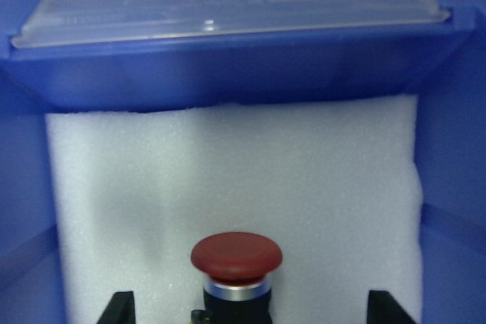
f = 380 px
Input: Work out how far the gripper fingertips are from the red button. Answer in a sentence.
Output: The gap is 0.9 inches.
